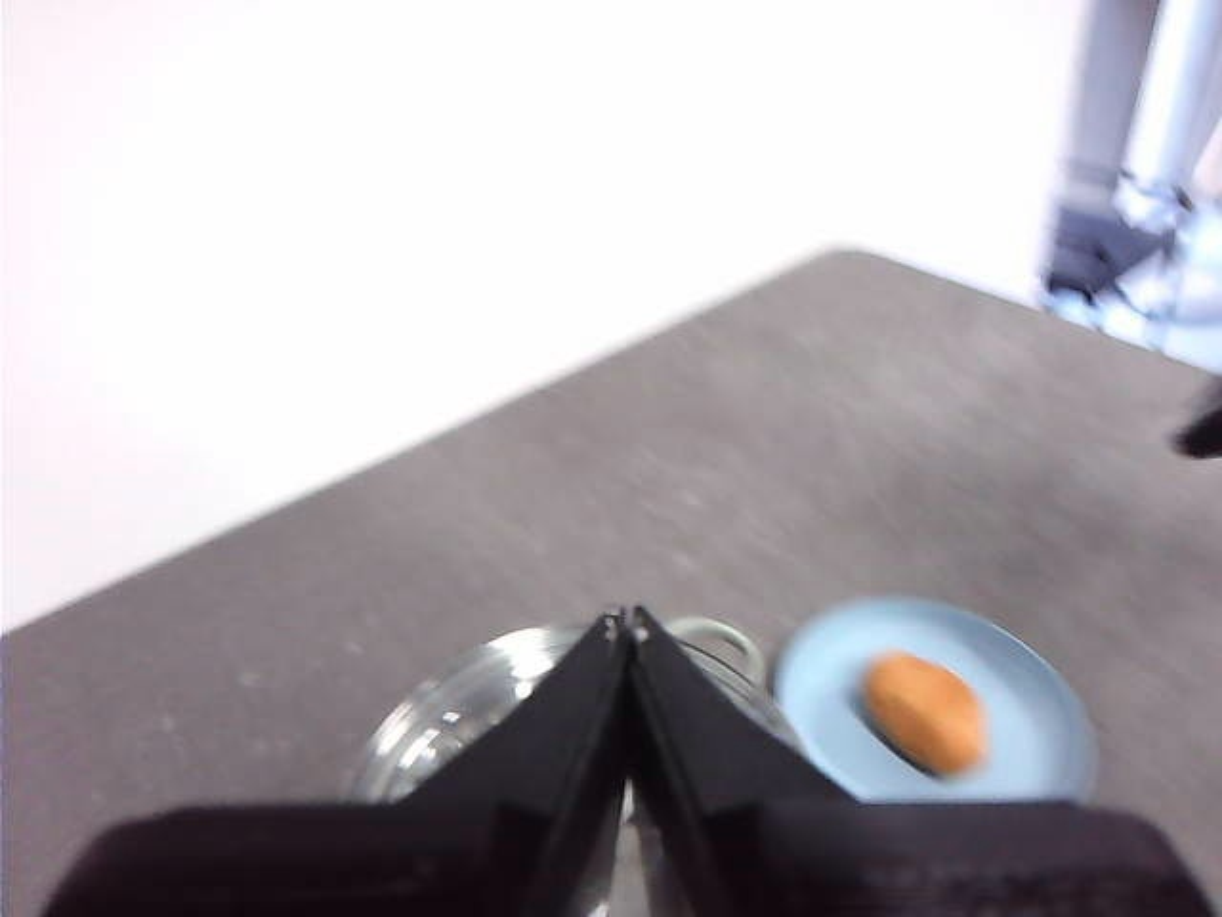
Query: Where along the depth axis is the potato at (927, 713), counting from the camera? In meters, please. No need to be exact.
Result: About 0.56 m.
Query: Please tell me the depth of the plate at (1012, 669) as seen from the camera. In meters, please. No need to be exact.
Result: 0.62 m or so.
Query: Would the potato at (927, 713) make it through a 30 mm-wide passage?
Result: no
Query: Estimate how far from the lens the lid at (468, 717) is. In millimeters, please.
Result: It's 483 mm away.
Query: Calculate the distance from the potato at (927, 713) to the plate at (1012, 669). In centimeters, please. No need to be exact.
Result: ~10 cm
